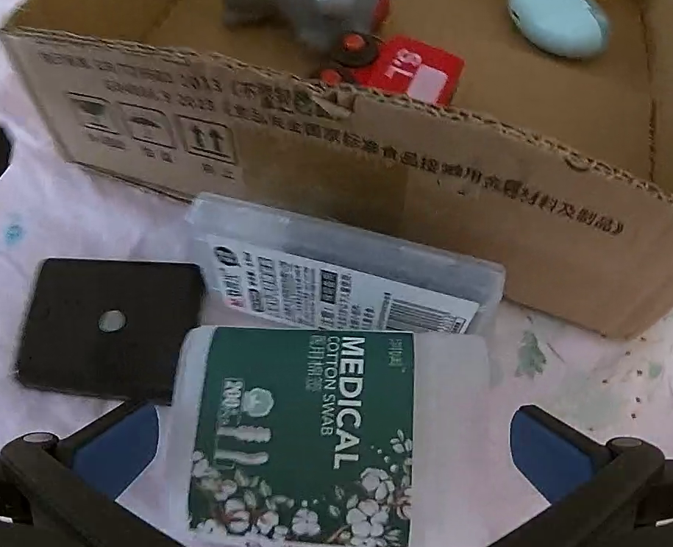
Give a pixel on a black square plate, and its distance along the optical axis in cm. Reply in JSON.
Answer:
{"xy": [107, 327], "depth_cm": 17.9}

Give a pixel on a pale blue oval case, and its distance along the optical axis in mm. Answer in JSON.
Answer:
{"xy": [557, 18], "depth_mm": 231}

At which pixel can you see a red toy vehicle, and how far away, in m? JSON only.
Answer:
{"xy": [398, 66], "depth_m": 0.191}

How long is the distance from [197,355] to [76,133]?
114mm

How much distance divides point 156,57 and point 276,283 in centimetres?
7.5

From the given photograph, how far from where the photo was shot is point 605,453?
0.089 m

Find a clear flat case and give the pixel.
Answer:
[346, 268]

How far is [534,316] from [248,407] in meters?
0.112

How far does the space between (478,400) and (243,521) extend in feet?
0.218

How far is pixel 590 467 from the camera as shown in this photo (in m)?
0.089

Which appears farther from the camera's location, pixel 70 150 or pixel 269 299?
pixel 70 150

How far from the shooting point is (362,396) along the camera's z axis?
136mm

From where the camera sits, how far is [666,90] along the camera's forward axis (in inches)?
8.36

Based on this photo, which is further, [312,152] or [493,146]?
[312,152]

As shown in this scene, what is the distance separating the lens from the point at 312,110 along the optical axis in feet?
0.468

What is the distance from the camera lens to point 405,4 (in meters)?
0.262

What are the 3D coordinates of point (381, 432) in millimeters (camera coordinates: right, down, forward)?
(11, 39, 132)

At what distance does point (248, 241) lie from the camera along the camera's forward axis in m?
0.146

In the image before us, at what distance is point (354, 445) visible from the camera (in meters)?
0.130

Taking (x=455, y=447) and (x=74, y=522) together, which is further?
(x=455, y=447)

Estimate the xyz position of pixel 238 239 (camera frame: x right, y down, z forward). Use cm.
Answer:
(-2.6, -0.9, 14.7)
